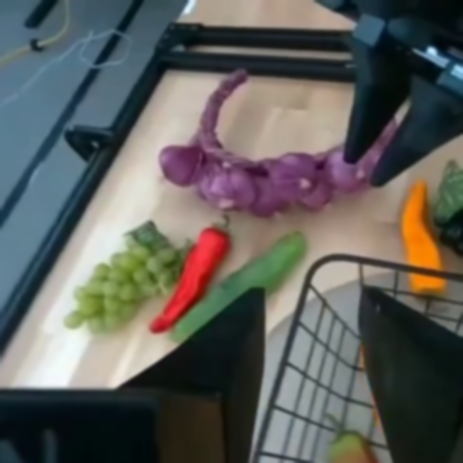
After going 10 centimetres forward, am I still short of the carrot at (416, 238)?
Yep.

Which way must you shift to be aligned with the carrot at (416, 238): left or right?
Right.

